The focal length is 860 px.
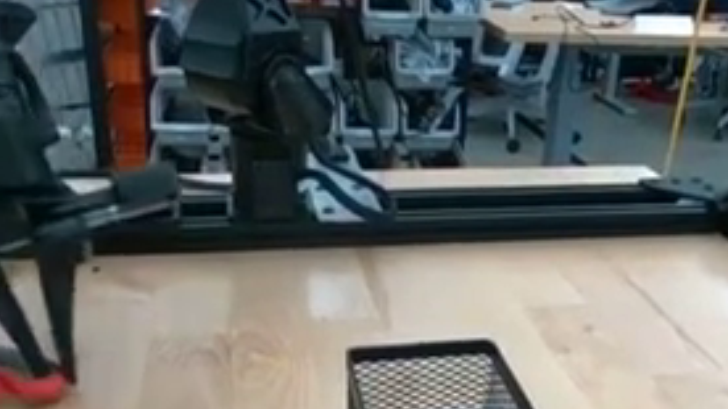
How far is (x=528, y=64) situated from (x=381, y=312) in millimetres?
3142

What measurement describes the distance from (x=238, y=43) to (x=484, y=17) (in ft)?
6.041

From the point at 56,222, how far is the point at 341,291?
0.657 feet

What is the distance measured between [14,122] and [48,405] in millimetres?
143

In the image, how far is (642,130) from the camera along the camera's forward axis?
3.880m

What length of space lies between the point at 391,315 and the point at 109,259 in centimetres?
21.4

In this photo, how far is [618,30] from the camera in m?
2.286

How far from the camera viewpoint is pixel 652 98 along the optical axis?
437.1cm

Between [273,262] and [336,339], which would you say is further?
[273,262]

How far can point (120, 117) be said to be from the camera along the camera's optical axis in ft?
8.314

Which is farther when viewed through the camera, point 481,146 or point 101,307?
point 481,146

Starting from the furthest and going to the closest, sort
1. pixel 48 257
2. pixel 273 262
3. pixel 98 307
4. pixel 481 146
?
pixel 481 146
pixel 273 262
pixel 98 307
pixel 48 257

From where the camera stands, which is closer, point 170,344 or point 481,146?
point 170,344

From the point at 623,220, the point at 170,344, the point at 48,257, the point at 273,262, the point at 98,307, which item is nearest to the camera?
the point at 48,257

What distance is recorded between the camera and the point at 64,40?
2.517 m

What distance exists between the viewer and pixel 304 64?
2.000 ft

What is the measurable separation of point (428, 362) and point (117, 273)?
0.350 metres

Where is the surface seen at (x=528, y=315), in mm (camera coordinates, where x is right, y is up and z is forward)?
(106, -72, 544)

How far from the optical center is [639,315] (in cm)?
54.8

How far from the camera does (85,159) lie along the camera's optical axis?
8.550ft

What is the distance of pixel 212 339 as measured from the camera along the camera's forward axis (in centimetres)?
50.4

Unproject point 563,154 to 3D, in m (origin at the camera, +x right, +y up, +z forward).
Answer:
(0.686, 0.166, 2.955)

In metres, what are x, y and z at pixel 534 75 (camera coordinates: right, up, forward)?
(0.696, 0.519, 3.545)
